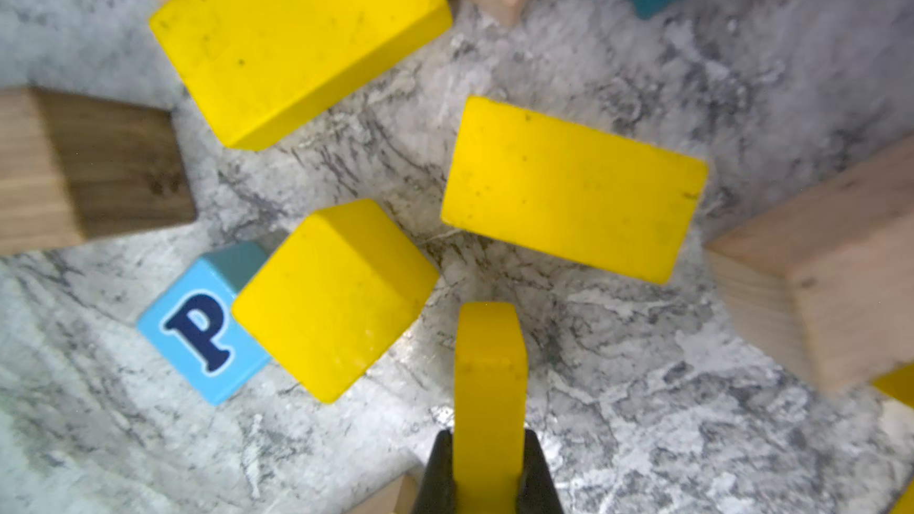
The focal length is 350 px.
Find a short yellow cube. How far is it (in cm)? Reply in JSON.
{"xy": [310, 11], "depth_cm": 7.5}
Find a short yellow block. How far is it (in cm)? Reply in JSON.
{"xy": [338, 292], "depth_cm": 7.0}
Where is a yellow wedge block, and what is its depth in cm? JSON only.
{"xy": [491, 361], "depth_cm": 6.9}
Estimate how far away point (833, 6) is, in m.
0.082
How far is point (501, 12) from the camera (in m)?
0.080
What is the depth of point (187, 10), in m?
0.075
